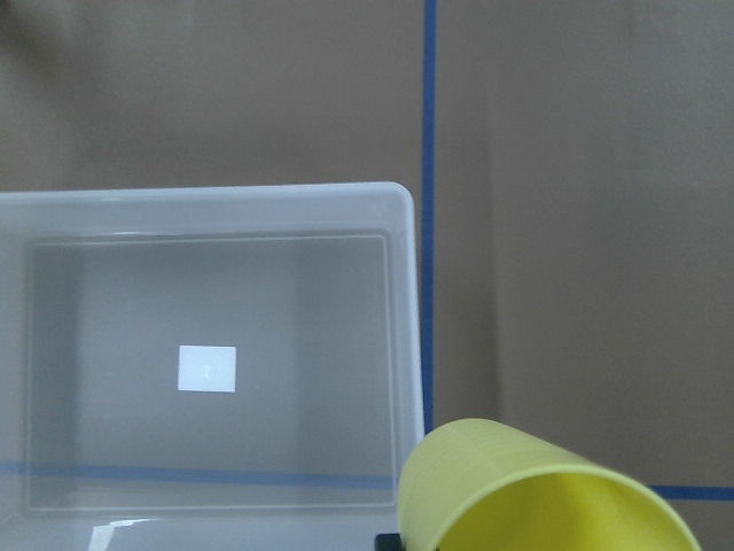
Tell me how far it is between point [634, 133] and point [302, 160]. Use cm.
26.7 cm.

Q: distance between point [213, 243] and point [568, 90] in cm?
30.9 cm.

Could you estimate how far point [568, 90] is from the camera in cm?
43.0 cm.

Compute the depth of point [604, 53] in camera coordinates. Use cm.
43.2 cm.

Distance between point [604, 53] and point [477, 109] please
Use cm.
11.4 cm.

